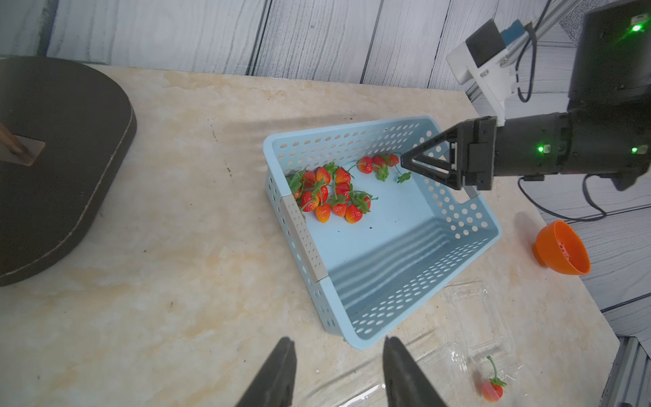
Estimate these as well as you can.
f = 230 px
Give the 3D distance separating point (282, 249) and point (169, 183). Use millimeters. 140 millimeters or so.
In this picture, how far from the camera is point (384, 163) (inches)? 14.8 inches, roughly.
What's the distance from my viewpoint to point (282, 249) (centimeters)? The camera is 27.4 centimeters from point (282, 249).
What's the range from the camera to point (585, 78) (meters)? Roughly 0.173 meters.
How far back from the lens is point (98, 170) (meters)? 0.209 meters, roughly.
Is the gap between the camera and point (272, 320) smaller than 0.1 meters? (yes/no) no
